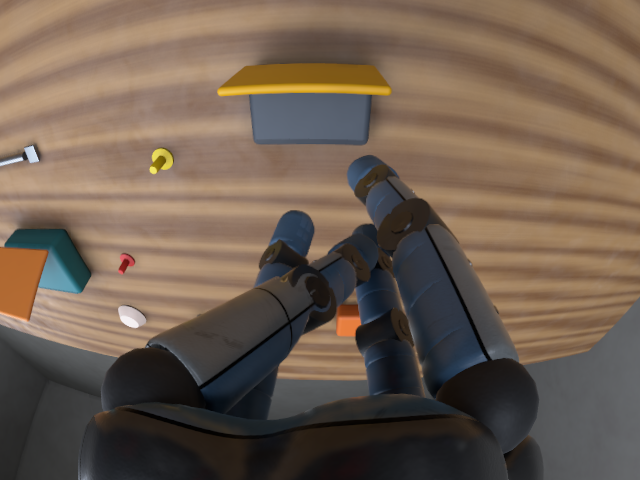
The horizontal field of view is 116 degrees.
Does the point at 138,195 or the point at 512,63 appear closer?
the point at 512,63

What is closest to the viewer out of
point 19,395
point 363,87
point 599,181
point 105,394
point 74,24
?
point 105,394

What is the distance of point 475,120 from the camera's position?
0.835 feet

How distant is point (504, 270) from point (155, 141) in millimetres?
456

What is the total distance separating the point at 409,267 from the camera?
6.9 centimetres

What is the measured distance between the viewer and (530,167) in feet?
0.924

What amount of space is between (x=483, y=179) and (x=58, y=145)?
475 mm

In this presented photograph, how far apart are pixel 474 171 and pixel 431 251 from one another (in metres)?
0.269

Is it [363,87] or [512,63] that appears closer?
[363,87]

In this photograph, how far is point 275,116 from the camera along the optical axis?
0.243 m

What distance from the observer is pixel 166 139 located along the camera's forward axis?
0.896 feet

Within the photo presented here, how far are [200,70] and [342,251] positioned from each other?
219 millimetres

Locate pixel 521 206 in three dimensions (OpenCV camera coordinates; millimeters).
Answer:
(234, -39, 316)

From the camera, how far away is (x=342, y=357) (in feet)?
1.794

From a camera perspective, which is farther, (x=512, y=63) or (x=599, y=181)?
(x=599, y=181)

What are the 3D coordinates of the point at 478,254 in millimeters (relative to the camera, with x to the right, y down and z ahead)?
(201, 18, 368)

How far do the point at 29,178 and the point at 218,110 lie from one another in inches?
11.94

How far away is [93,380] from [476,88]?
442.5cm

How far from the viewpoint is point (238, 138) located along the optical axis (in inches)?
10.83

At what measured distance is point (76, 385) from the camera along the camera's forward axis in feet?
10.871

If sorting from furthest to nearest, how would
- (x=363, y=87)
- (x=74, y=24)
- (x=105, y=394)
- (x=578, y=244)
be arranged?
(x=578, y=244) > (x=74, y=24) > (x=363, y=87) > (x=105, y=394)

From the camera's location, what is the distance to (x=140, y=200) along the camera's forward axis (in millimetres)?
322

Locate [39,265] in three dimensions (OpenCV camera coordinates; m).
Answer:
(-0.364, 0.033, 0.297)
